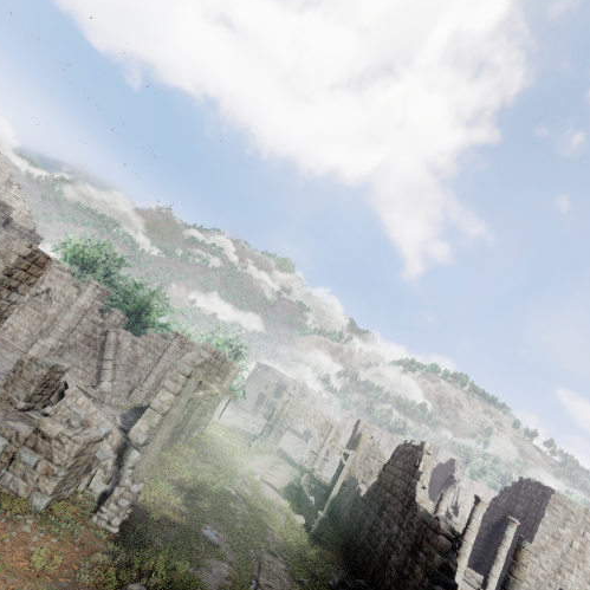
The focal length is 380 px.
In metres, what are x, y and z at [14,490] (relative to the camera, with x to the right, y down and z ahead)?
(-6.94, 4.83, 9.17)

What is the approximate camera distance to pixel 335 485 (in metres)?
20.6

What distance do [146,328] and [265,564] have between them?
25936mm

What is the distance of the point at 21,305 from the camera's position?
24.9 metres

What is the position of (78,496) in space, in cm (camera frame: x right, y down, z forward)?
(-631, 587, 1085)

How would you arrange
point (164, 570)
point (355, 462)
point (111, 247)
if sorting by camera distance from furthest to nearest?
point (111, 247)
point (355, 462)
point (164, 570)

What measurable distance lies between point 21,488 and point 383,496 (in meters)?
16.7

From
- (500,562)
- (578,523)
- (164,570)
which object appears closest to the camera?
(164,570)

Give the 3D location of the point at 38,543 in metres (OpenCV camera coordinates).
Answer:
(-5.62, 5.44, 8.12)

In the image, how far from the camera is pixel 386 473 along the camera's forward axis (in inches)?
840

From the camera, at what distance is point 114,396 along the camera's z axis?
2334 cm

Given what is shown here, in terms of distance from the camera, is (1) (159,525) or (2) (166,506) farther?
(2) (166,506)

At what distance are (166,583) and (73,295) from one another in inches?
833

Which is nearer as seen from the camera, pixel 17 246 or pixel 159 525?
pixel 17 246

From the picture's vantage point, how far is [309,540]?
1771 centimetres

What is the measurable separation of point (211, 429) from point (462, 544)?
20.7 meters

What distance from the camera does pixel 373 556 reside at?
17435 mm

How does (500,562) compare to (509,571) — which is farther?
(500,562)

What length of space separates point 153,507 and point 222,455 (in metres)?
13.9

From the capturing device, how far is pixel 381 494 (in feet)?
66.6

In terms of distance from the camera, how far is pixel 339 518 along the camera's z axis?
25.4 metres

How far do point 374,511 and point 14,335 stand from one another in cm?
2472

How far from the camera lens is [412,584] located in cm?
1337
